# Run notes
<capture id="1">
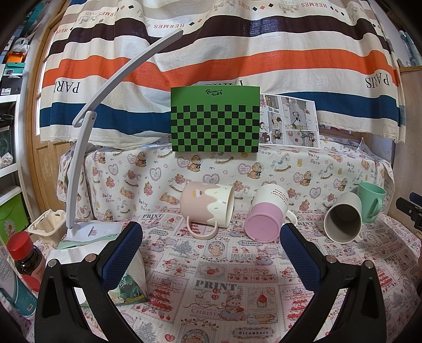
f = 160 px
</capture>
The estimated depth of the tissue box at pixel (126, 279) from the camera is 138 mm.
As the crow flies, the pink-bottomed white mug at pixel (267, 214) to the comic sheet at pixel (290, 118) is 311 mm.
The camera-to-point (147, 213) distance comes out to 375 mm.
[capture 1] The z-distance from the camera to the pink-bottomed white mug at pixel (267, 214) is 240 mm.
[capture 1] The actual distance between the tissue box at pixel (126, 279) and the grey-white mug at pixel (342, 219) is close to 456 mm.
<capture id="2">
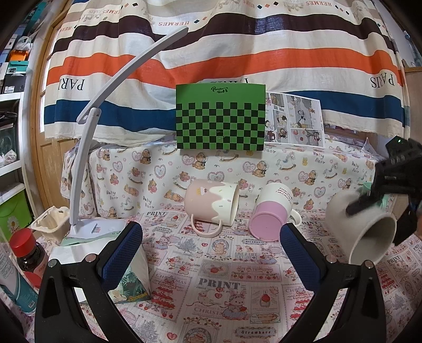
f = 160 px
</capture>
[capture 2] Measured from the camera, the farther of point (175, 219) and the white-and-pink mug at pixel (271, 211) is point (175, 219).
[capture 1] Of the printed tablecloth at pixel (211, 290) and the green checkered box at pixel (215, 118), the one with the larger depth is the green checkered box.
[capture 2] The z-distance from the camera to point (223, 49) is 301 mm.
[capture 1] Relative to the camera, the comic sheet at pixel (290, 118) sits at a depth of 404 mm.
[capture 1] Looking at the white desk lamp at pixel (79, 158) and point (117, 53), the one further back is point (117, 53).
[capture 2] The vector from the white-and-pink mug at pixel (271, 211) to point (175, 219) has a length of 197 mm.
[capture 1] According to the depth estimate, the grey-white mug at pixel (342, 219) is 296 mm from the camera.
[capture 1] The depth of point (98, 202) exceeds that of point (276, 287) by 208 mm.
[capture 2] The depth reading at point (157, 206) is 378 mm.
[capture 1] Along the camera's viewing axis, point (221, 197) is 280 mm out.
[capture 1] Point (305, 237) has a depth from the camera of 260 mm.
